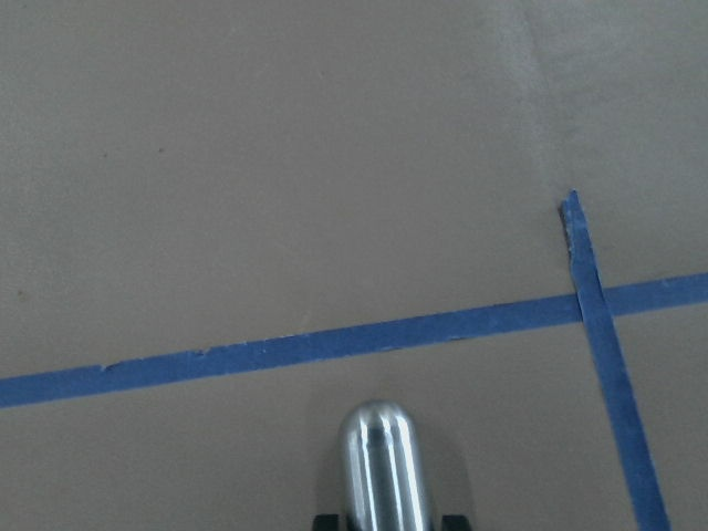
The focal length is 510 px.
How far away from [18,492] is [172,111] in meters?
0.143

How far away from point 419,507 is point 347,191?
10.7 cm

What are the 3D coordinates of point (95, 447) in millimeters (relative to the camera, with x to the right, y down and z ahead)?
(-85, 59, 168)

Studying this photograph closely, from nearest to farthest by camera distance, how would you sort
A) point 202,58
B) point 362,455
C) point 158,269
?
point 362,455, point 158,269, point 202,58

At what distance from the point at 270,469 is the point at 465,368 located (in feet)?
0.234

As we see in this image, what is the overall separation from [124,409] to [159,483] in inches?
1.06

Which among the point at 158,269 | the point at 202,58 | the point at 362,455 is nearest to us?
the point at 362,455

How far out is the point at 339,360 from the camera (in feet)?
0.568

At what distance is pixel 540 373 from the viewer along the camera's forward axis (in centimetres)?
17.0

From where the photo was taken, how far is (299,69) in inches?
7.93

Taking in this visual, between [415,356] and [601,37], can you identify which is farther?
[601,37]

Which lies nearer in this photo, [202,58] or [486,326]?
[486,326]

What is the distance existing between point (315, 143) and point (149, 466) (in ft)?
0.412

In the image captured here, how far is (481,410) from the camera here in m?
0.168

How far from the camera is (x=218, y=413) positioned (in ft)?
0.557

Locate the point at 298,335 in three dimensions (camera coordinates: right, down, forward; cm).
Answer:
(-1.9, 2.3, 17.6)

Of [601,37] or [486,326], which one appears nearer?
[486,326]

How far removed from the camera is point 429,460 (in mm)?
164

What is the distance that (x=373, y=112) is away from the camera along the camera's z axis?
196mm

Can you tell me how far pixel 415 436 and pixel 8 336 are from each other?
0.471 ft

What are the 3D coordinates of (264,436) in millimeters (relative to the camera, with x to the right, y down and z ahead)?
(-29, 55, 168)

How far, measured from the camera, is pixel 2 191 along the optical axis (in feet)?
0.629

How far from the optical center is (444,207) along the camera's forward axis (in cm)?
18.6
